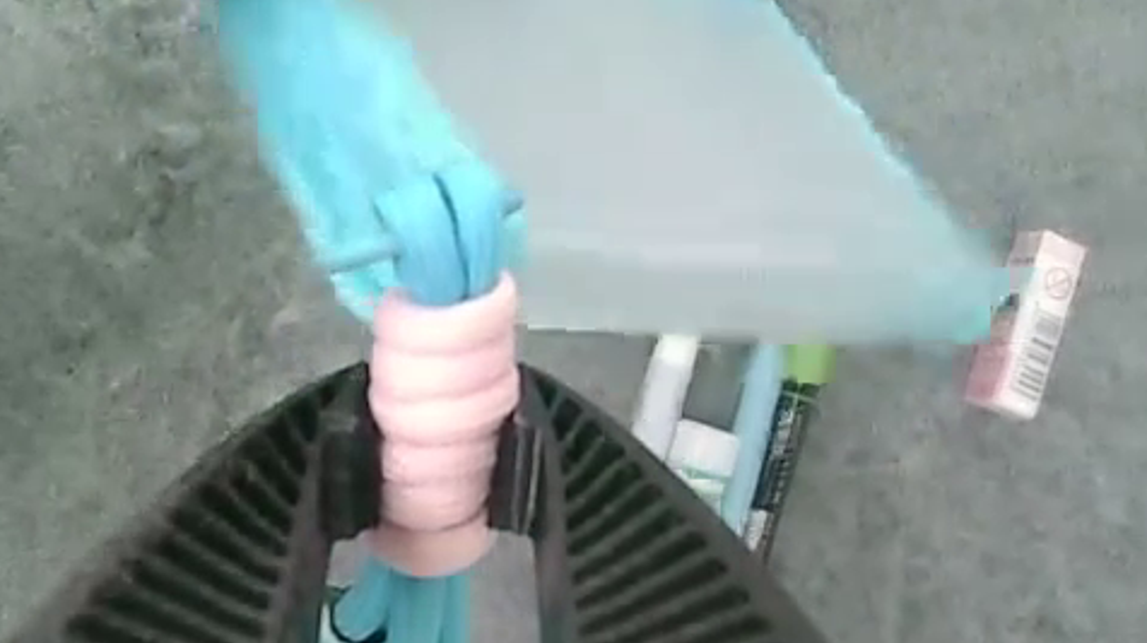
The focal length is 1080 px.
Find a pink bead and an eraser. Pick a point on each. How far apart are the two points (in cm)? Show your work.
Pink bead: at (437, 405), depth ~ 11.8 cm
Eraser: at (1020, 323), depth ~ 35.8 cm
Gap in the image plane ~ 17.6 cm
Depth gap = 35.8 - 11.8 = 24.0 cm
Straight-line distance = sqrt(gap in the image plane**2 + depth gap**2) = sqrt(17.6**2 + 24.0**2) = 29.8 cm
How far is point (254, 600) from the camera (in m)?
0.09
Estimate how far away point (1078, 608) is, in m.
0.36
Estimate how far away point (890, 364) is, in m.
0.35
